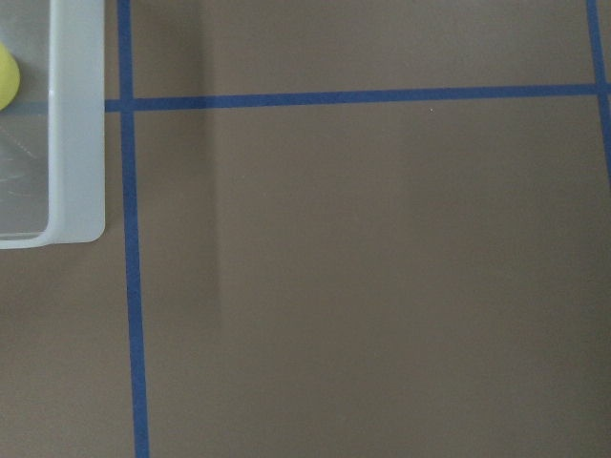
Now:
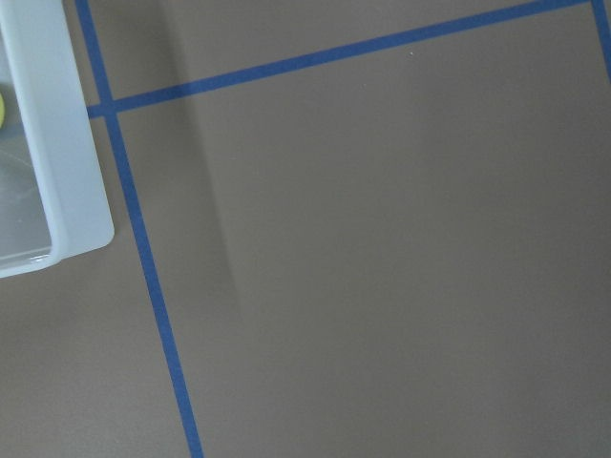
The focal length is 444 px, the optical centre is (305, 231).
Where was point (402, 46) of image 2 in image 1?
[422, 102]
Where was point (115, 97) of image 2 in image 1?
[135, 96]
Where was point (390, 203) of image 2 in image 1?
[389, 249]
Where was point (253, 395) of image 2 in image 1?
[216, 426]
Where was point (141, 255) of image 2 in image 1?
[128, 257]
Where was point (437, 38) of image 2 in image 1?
[456, 102]
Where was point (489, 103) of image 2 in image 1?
[495, 170]
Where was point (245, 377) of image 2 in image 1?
[212, 405]
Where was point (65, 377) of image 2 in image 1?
[16, 374]
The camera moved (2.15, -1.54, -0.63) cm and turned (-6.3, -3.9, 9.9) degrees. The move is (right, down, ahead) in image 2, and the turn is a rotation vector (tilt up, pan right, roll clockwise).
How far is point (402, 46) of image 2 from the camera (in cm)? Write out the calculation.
In image 1: (422, 102)
Lens distortion: small
Without the rotation = (422, 102) rotated by (6.3, 3.9, -9.9) degrees = (431, 22)
Parallax in x = 431 - 402 = 29 px
Pixels from centre = 431 - 305 = 126 px
Depth = (focal length × move right - pixels from centre × move ahead) / parallax = (444 × 2.15 - 126 × (-0.63)) / 29 = (954.6 - (-79.38)) / 29 = 1033.98 / 29 = 35.7 cm
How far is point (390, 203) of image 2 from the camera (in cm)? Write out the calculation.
In image 1: (389, 249)
Lens distortion: small
Without the rotation = (389, 249) rotated by (6.3, 3.9, -9.9) degrees = (419, 183)
Parallax in x = 419 - 390 = 29 px
Pixels from centre = 419 - 305 = 114 px
Depth = (focal length × move right - pixels from centre × move ahead) / parallax = (444 × 2.15 - 114 × (-0.63)) / 29 = (954.6 - (-71.82)) / 29 = 1026.42 / 29 = 35.4 cm
